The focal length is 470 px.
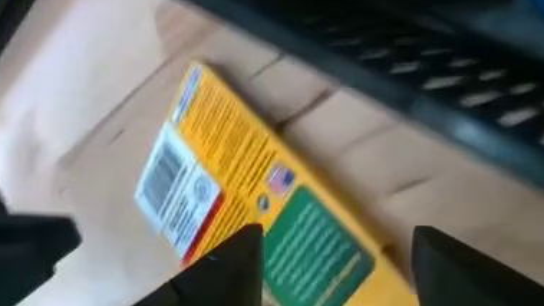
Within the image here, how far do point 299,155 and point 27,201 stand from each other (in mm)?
228

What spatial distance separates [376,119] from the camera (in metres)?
0.135

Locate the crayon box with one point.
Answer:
(267, 269)

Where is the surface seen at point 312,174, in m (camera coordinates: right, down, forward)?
(0.013, 0.007, 0.143)

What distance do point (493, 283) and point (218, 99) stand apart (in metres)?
0.117

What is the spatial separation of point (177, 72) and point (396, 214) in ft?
0.368

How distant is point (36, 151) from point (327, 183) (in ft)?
0.723

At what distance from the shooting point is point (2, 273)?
0.144m

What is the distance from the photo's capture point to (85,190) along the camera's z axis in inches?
10.05

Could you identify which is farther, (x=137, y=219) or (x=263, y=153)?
(x=137, y=219)

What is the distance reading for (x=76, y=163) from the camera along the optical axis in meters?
0.260

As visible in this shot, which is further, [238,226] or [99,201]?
[99,201]

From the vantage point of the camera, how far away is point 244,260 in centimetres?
8.5

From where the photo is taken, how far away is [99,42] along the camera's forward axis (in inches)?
9.36

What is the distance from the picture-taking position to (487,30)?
0.112 metres

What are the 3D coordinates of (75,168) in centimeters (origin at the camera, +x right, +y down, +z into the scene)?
(-10.8, 0.9, 26.2)

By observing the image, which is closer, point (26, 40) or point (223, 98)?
point (223, 98)

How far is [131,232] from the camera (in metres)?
0.226
